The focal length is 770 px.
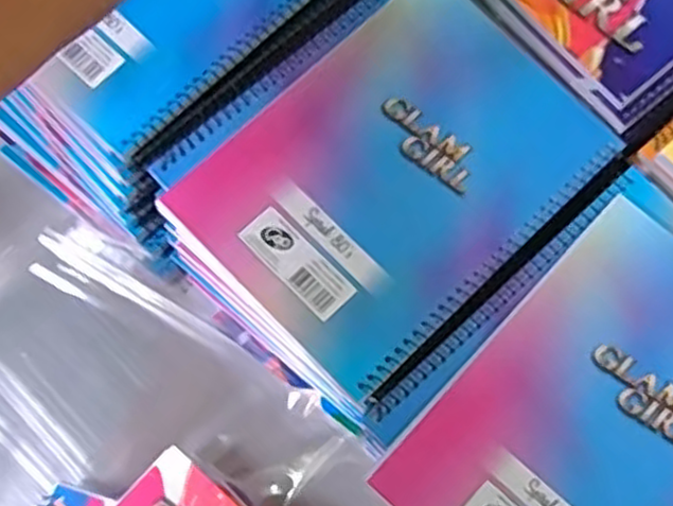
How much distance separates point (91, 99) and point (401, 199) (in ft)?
0.572

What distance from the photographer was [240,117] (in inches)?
16.60

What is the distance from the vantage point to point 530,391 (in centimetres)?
36.0

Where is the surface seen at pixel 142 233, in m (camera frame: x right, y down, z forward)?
(-0.119, -0.010, 0.483)

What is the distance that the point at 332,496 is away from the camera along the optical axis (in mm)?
449

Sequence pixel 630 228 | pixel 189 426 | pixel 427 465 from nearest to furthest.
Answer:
pixel 427 465
pixel 630 228
pixel 189 426

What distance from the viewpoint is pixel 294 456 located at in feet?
1.499

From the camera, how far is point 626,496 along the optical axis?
345 mm

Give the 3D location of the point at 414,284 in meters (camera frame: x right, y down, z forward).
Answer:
(0.040, 0.017, 0.386)

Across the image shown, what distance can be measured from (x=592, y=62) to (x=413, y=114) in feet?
0.328

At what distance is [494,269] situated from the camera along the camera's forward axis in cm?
39.2

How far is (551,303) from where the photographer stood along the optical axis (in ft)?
1.237

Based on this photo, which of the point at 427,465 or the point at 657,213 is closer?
the point at 427,465

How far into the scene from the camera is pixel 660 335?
0.373 metres

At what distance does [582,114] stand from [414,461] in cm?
20.6

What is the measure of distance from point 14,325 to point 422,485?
0.943 ft

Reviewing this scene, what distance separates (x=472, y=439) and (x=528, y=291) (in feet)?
0.272

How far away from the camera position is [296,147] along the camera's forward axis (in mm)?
408

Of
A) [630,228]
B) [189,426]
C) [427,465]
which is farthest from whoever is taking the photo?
[189,426]

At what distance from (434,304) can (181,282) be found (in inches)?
7.03

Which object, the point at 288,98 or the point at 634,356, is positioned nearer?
the point at 634,356

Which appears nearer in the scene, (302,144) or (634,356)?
(634,356)

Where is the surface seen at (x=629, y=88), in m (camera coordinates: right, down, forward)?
(0.156, -0.086, 0.414)
